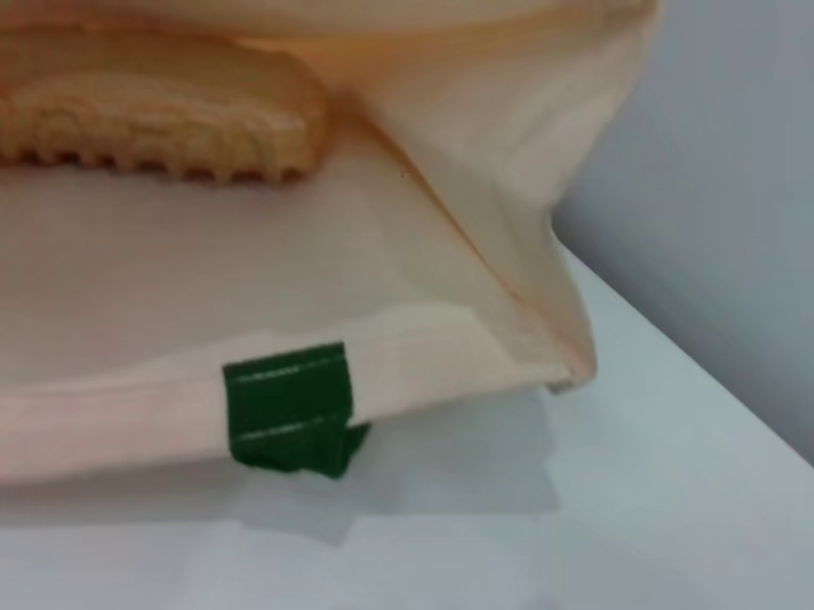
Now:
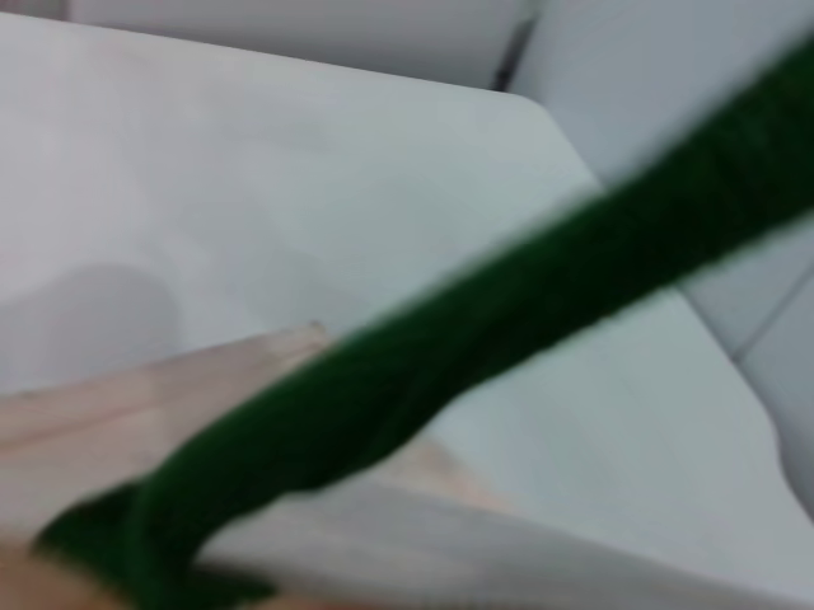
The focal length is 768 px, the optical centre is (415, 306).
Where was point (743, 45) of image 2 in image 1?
out of view
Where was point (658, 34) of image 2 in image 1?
out of view
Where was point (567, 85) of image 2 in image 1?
out of view
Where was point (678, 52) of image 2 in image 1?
out of view
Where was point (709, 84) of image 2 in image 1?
out of view
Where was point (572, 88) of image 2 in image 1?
out of view
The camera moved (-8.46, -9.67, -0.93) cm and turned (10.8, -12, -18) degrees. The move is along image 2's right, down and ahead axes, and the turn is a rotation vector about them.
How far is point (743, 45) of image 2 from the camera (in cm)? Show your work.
Match in image 1: out of view, so can't triangulate
Depth ≈ 47.0 cm
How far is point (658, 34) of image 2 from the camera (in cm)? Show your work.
Match in image 1: out of view, so can't triangulate
Depth ≈ 53.8 cm
